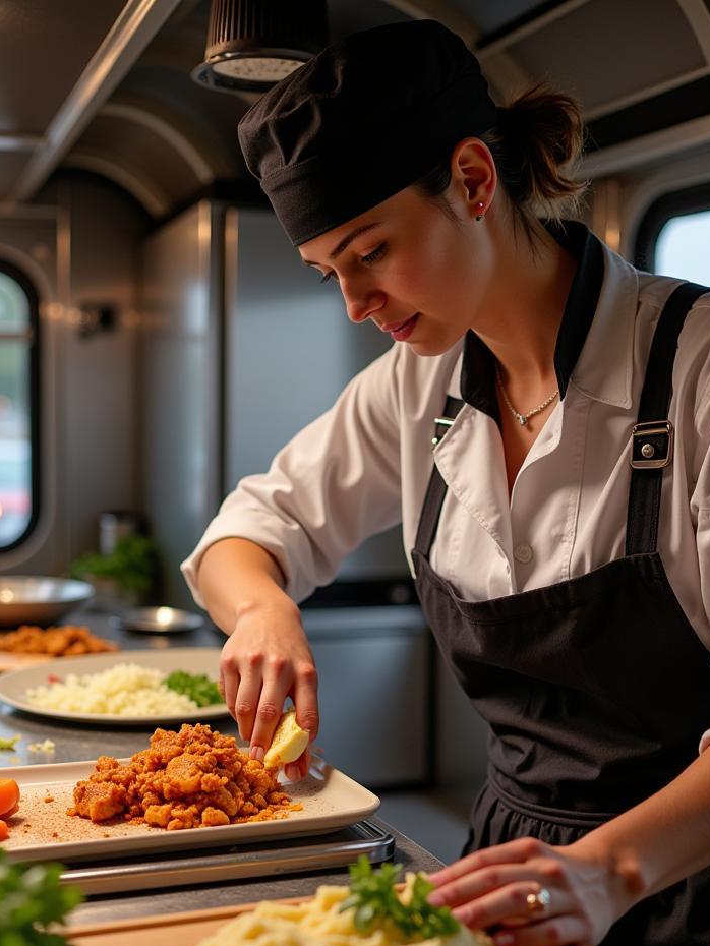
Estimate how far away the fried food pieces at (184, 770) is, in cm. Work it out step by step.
Edges: (70, 807), (282, 787)
Actual span ≈ 27.3 cm
Span in the image = √((282 - 70)² + (807 - 787)²) = 213 px
Focal length ≈ 1200 px
Distance from the camera = focal length × actual span / span in the image = 1200 × 27.3 / 213 = 153.8 cm
